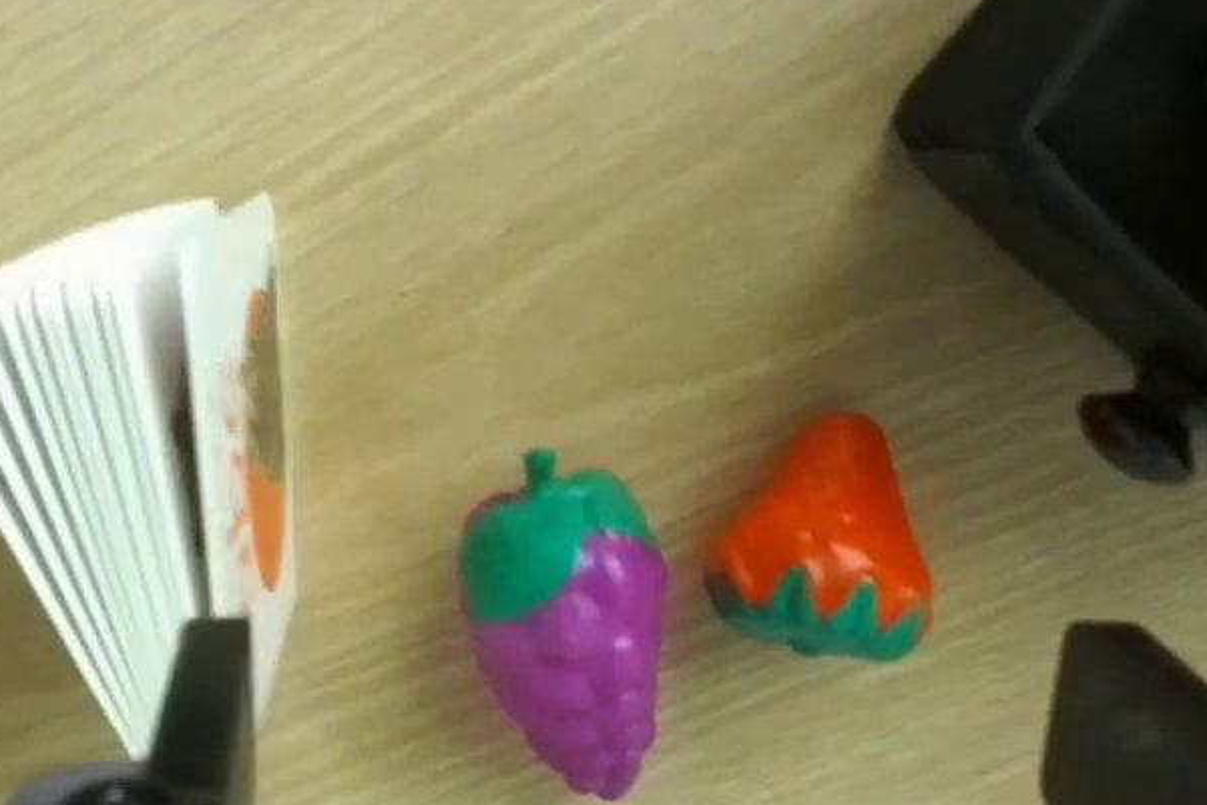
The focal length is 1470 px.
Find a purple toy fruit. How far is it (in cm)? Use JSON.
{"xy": [561, 565], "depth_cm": 29.0}
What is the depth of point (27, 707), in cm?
35.3
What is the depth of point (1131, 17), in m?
0.290
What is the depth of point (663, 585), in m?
0.307
